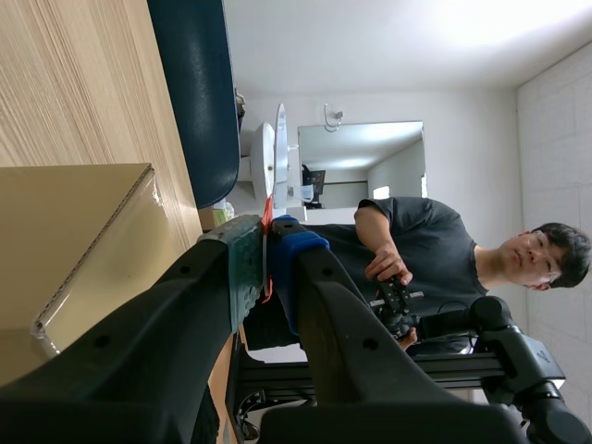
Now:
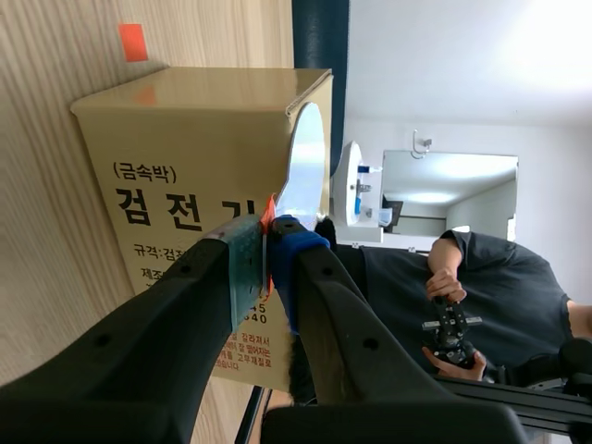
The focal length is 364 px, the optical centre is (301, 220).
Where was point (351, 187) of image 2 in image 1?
[268, 168]
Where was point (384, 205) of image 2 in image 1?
[305, 181]
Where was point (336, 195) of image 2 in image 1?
[254, 177]
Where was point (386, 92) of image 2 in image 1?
[290, 69]
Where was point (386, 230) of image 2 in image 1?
[309, 207]
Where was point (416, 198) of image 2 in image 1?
[337, 165]
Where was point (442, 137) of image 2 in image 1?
[351, 108]
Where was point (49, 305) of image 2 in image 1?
out of view
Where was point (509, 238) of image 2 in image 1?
[423, 194]
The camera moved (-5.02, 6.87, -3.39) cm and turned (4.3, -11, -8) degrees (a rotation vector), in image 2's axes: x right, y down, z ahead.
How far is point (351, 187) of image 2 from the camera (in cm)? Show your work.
Same point in image 1: (268, 168)
Lens distortion: small
Without the rotation = (268, 168) rotated by (-4.3, 11, 8) degrees = (344, 196)
Disparity in y = 196 - 187 = 9 px, too small to triangulate
Depth by eye ≈ 246.5 cm
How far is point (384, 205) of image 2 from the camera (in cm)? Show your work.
Same point in image 1: (305, 181)
Lens distortion: small
Without the rotation = (305, 181) rotated by (-4.3, 11, 8) degrees = (379, 214)
Disparity in y = 214 - 205 = 9 px, too small to triangulate
Depth by eye ≈ 295.7 cm
